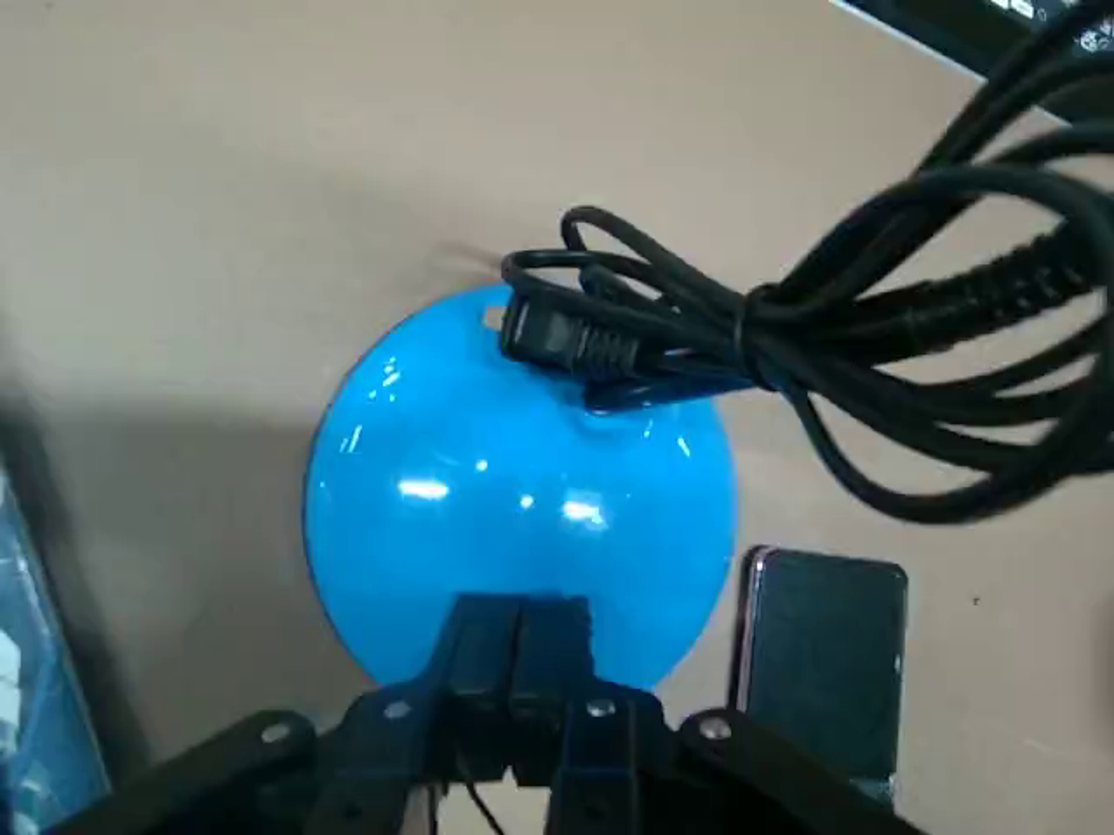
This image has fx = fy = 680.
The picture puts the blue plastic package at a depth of 15.8 cm.
